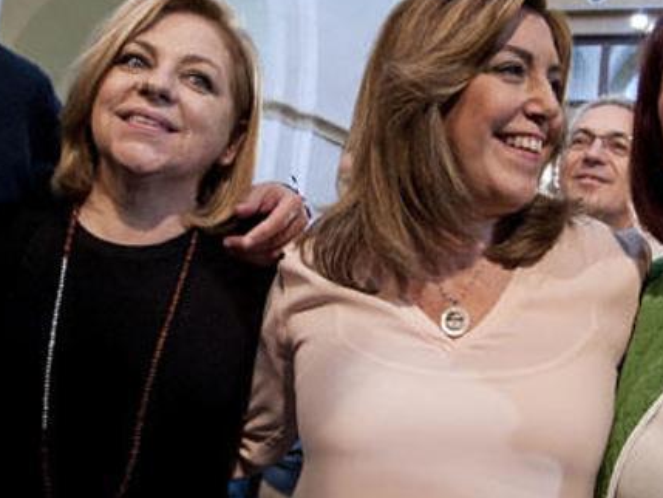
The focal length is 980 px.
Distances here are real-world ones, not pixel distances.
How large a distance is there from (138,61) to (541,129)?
32.4 inches

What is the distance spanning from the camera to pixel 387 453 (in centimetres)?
160

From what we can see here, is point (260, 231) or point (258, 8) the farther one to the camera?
point (258, 8)

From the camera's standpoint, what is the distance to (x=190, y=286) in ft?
6.33

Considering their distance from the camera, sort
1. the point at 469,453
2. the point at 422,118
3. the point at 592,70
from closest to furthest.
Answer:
the point at 469,453
the point at 422,118
the point at 592,70

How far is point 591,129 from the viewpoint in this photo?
3769mm

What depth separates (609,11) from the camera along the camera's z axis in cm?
1281

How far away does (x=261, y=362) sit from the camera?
76.4 inches

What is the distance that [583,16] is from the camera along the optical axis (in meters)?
13.0

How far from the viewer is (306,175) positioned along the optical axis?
937 centimetres

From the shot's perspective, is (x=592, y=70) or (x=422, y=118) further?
(x=592, y=70)

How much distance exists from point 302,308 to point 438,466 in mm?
423

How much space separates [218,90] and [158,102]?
0.46ft

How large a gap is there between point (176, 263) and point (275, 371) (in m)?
0.29

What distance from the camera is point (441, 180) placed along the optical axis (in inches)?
73.7

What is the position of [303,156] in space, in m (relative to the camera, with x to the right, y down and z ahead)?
(-0.26, -0.88, 9.33)

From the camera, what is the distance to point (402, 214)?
190cm

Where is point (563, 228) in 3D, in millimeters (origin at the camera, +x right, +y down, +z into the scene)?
(461, -41, 1926)

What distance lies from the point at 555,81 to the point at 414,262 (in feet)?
1.62

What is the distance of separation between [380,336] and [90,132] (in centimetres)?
77

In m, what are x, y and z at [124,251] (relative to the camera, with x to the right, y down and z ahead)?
(-0.40, 0.00, 1.94)

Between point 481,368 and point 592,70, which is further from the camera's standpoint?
point 592,70

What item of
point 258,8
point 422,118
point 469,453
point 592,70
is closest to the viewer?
point 469,453
